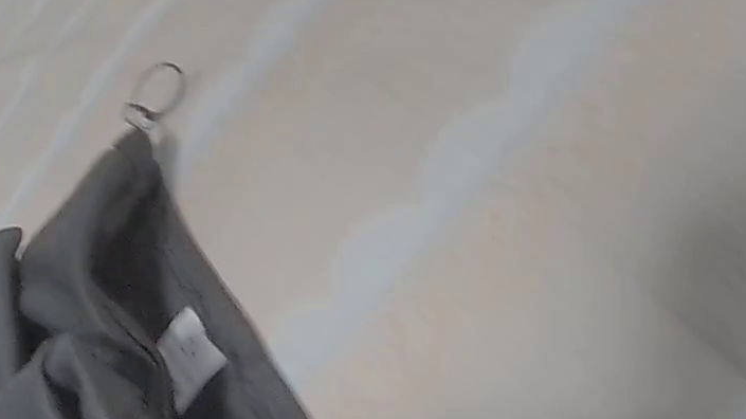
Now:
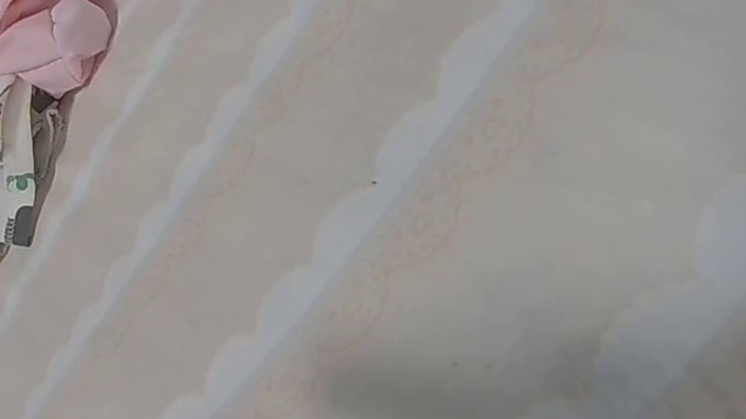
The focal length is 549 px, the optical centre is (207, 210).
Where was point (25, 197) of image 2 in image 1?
out of view
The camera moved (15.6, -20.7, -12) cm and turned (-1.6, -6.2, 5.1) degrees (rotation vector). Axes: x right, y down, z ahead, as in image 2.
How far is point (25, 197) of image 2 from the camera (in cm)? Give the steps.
In image 1: out of view, so can't triangulate
Estimated depth ≈ 31.9 cm
